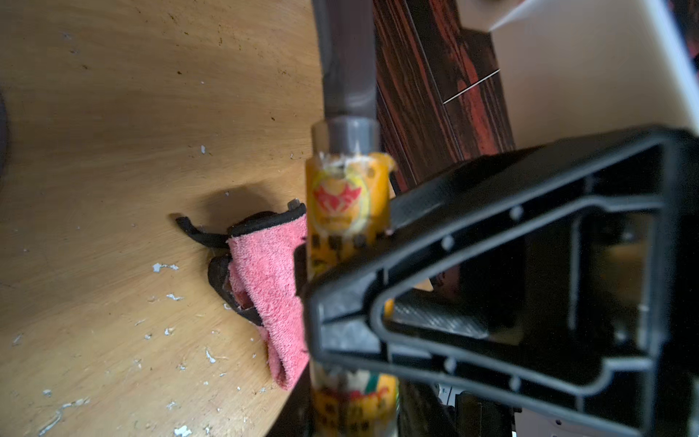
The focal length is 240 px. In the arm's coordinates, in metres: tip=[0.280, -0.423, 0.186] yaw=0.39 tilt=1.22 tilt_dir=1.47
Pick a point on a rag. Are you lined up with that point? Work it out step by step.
Rag: at (264, 288)
Spot straight below the gripper: (185, 364)
Offset right in the image ≈ 0.024 m
Offset up in the image ≈ 0.051 m
Image right, in the arm's axes = (cos(yaw), sin(yaw)) = (cos(0.39), sin(0.39)) = (0.925, 0.380)
Image up, in the arm's axes = (-sin(yaw), cos(yaw)) = (-0.380, 0.925)
Move = offset right * image right + offset up * image up = 0.024 * (0.925, 0.380) + 0.051 * (-0.380, 0.925) = (0.003, 0.056) m
Target = tip + move = (0.280, -0.423) + (0.003, 0.056) = (0.283, -0.367) m
Length of the move = sqrt(0.003^2 + 0.056^2) = 0.056 m
Lined up (within 0.02 m)? 0.056 >= 0.02, so no
